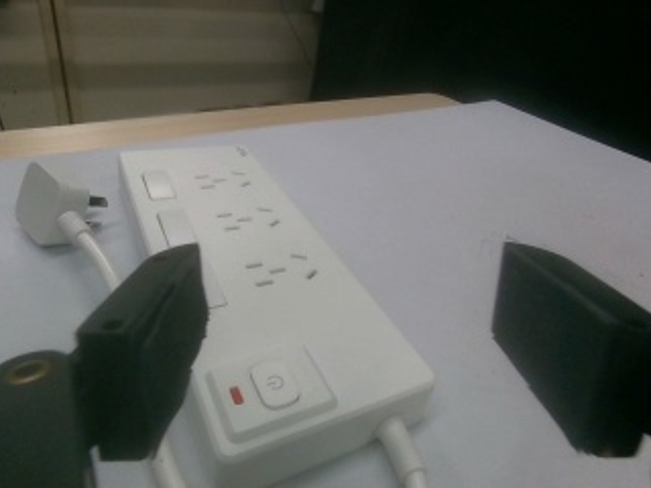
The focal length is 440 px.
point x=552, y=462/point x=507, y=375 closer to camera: point x=552, y=462
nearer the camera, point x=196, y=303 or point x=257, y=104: point x=196, y=303
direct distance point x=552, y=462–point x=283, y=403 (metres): 0.11
